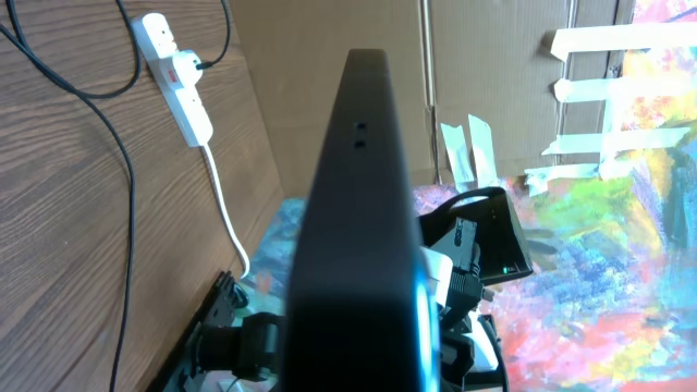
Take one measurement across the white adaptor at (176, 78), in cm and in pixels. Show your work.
Real span ≈ 6.5 cm
Opposite edges: (159, 87), (196, 68)
Span in the image = √((196 - 159)² + (87 - 68)²) = 42 px
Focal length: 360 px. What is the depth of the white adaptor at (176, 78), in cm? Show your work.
Depth = focal length × real span / span in the image = 360 × 6.5 / 42 = 55.7 cm
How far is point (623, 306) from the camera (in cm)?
113.8
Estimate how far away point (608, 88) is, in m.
0.82
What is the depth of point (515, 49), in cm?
79.8
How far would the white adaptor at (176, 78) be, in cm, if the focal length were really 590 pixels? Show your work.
Depth = focal length × real span / span in the image = 590 × 6.5 / 42 = 91.3 cm
